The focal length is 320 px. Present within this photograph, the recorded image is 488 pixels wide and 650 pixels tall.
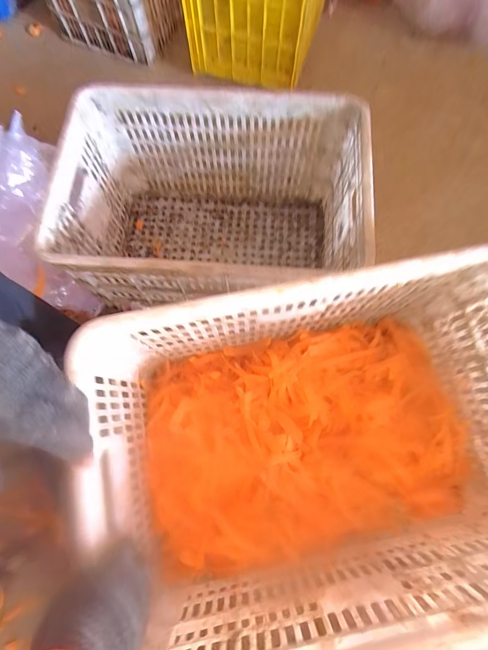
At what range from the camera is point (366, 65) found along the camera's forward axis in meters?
0.861

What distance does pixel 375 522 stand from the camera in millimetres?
558

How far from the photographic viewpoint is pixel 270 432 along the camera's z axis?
22.60 inches

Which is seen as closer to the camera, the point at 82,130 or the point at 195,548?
the point at 195,548

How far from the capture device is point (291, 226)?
80.8cm

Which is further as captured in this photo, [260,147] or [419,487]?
[260,147]

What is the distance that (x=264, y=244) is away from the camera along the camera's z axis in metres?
0.798

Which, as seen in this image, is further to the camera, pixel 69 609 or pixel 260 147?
pixel 260 147

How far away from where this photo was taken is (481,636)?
33.0 cm

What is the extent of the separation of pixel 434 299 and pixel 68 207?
677 mm

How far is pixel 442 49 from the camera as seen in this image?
2.940ft

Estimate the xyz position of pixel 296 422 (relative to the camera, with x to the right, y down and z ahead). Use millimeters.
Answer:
(96, 177, 587)

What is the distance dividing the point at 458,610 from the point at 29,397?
0.483 meters

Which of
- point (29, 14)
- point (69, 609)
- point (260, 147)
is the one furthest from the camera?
point (29, 14)

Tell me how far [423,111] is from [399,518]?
1008 millimetres

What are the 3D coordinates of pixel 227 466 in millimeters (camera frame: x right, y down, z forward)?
(-29, 245, 560)

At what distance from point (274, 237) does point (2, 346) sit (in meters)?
0.676

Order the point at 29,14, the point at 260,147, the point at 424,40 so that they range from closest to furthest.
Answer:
the point at 260,147
the point at 424,40
the point at 29,14

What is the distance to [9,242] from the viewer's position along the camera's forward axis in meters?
0.537

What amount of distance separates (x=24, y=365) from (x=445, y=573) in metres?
0.561

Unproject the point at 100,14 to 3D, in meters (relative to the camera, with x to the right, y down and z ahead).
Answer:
(-0.442, -0.959, 1.000)

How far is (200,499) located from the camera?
0.543m

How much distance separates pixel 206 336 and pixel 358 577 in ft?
1.364
